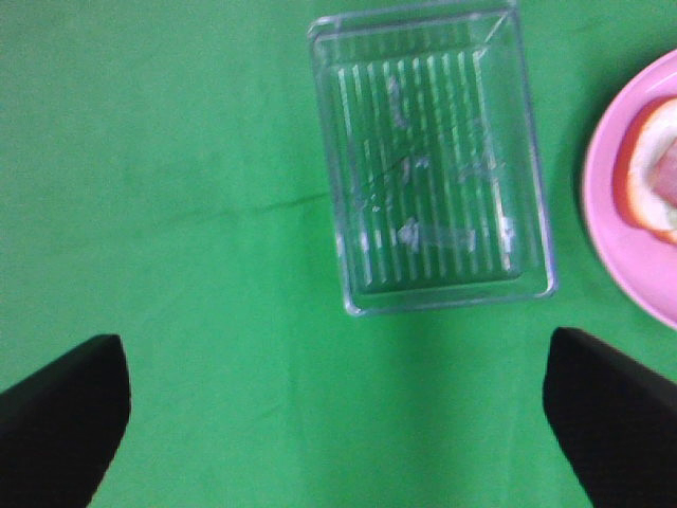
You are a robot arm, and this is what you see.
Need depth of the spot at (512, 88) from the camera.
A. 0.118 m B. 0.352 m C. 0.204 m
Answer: B
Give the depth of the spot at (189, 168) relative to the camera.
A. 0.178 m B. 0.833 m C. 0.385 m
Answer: C
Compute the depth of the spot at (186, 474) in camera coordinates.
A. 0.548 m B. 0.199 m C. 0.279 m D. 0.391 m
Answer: D
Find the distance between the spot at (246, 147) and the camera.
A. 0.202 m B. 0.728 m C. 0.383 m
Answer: C
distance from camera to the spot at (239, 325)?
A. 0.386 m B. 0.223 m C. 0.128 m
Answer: A
